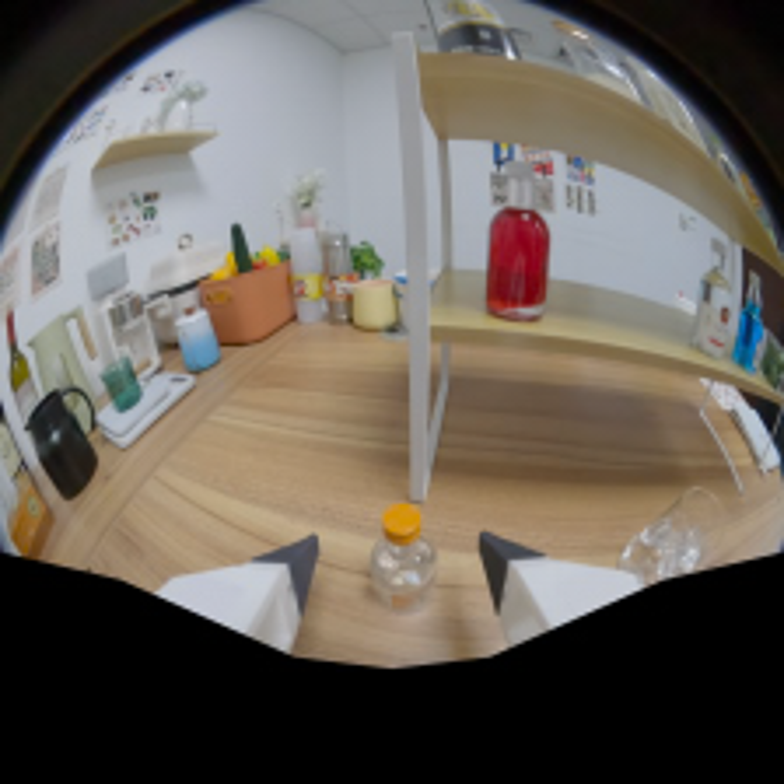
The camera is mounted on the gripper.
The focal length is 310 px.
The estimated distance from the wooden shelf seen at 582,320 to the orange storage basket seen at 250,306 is 22 inches.
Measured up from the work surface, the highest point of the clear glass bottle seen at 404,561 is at 4 inches.
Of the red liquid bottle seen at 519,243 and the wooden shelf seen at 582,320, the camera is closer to the red liquid bottle.
